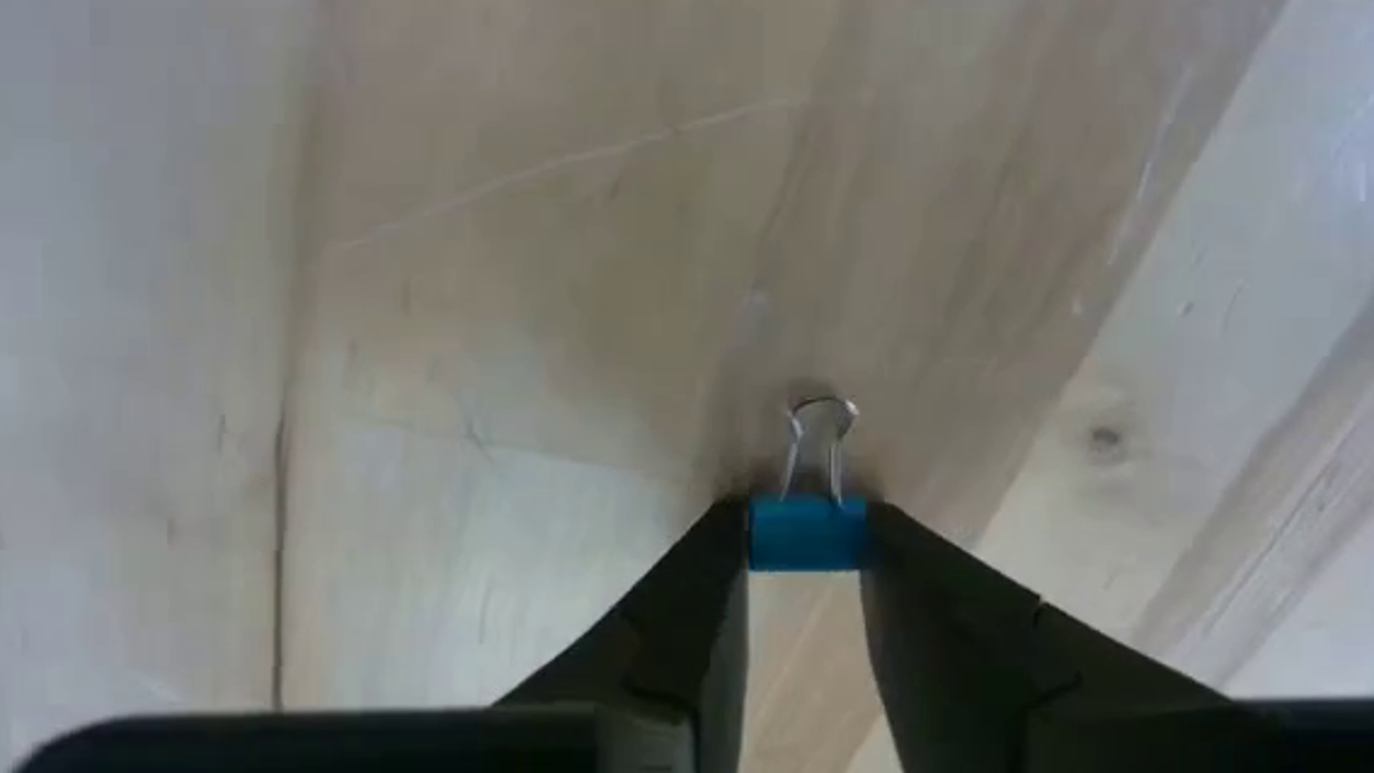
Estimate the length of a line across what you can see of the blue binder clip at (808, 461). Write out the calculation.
Actual span ≈ 2.2 cm
Edge pixels: (808, 398), (808, 570)
Span in pixels = 570 − 398 = 172 px
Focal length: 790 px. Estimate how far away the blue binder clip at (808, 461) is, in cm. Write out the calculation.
Depth = focal length × actual span / span in pixels = 790 × 2.2 / 172 = 10.1 cm
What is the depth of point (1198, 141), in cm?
8.4
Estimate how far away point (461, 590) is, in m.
0.110
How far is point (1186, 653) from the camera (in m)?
0.127
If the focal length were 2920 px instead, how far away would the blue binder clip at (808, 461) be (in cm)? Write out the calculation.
Depth = focal length × actual span / span in pixels = 2920 × 2.2 / 172 = 37.3 cm
